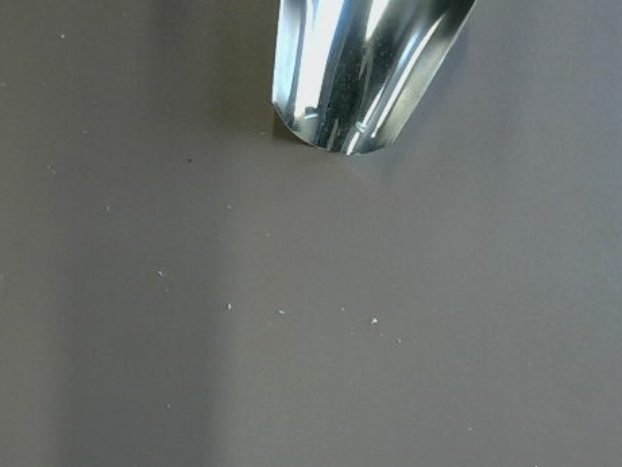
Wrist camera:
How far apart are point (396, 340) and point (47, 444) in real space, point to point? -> About 20.4 cm
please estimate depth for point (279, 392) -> About 34.6 cm
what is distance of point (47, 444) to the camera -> About 34.7 cm
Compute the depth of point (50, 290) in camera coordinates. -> About 34.4 cm
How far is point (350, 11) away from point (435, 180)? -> About 9.9 cm
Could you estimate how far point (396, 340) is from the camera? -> About 34.5 cm
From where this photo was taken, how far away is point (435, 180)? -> About 34.2 cm
